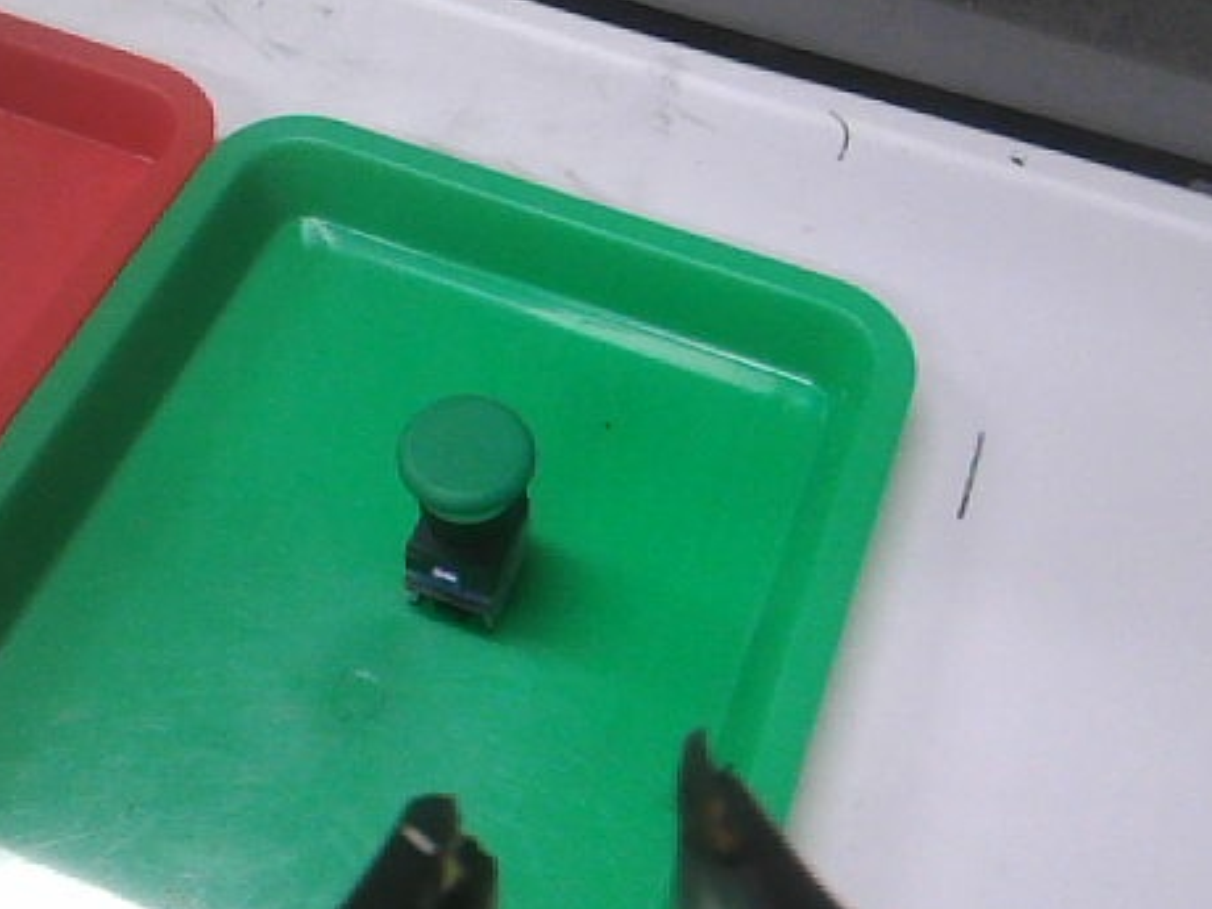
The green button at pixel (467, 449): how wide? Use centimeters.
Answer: about 3.6 centimeters
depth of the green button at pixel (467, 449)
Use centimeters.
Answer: about 35.1 centimeters
